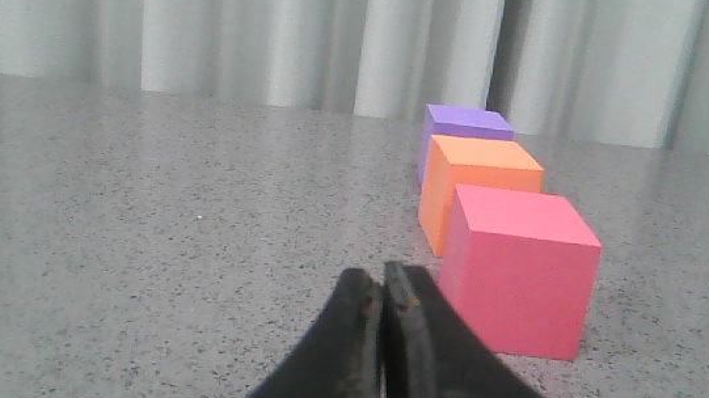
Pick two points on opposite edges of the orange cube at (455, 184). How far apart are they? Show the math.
Actual size ≈ 7.6 cm
Opposite edges: (420, 207), (517, 144)
Apparent size = sqrt((517 - 420)^2 + (207 - 144)^2) = 116 px
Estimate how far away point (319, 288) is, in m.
0.337
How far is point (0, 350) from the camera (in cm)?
26.0
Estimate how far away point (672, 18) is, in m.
0.694
